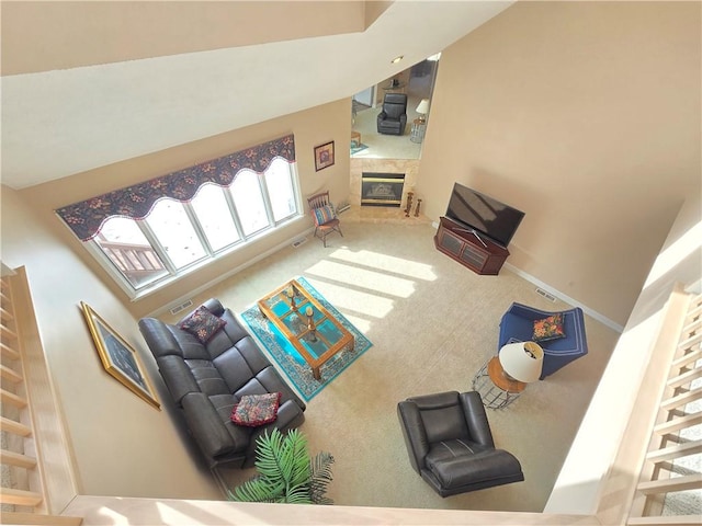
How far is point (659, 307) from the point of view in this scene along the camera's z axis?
6.78 ft

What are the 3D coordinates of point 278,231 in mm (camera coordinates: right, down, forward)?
(-1282, -549, 5160)

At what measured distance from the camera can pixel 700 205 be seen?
2781 millimetres

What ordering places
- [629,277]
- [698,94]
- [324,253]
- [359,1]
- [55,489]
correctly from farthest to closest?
[324,253]
[629,277]
[698,94]
[359,1]
[55,489]

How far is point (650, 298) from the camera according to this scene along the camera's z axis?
7.83 ft

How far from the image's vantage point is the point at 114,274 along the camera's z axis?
366cm

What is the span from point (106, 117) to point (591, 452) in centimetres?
376

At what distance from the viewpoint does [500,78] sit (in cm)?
385

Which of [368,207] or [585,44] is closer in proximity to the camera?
[585,44]

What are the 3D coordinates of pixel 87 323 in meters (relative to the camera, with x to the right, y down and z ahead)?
(-2.12, 0.49, 2.36)

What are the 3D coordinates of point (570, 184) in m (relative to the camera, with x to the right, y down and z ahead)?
(2.86, -1.02, 3.82)

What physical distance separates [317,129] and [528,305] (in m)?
4.31

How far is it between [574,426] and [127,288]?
578 cm

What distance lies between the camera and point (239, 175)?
4457mm

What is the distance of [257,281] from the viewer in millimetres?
4895

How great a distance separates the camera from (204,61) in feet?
6.06

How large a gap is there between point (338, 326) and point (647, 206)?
3917 millimetres

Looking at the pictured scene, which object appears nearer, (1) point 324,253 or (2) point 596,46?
(2) point 596,46

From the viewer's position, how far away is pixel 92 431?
163 centimetres

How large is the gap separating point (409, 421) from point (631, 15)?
4.47 metres

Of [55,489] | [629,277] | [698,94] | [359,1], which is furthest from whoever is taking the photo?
[629,277]

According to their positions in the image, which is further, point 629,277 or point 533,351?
point 629,277

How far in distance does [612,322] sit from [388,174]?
426 centimetres
